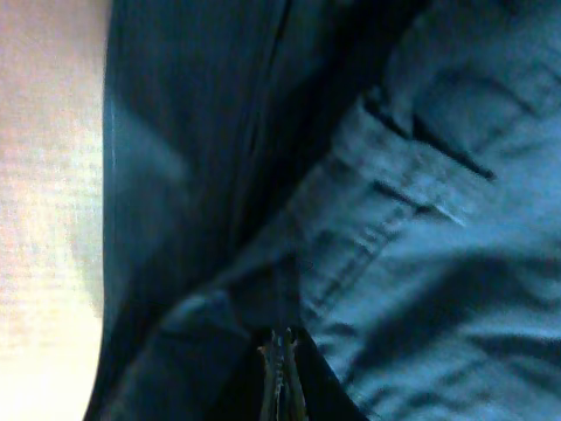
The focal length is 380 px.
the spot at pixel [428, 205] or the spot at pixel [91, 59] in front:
the spot at pixel [91, 59]
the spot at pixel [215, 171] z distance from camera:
11.2 cm
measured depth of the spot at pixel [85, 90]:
10.0 cm
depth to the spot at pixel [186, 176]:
11.2 cm
